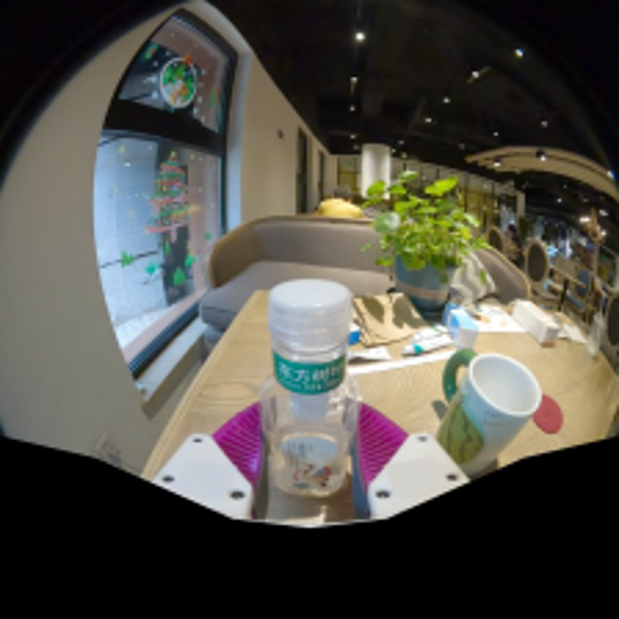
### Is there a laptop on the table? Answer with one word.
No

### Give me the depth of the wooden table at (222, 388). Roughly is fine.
276 mm

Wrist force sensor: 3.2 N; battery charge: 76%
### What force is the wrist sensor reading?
The wrist force sensor reads 3.2 N.

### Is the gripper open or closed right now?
The gripper is open, with its jaws apart on either side of a bottle.

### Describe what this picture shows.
A gripper with purple fingers is at a clear plastic bottle on a wooden table in a café-like room, with a mug, a potted plant, a sofa and a decorated window in view.

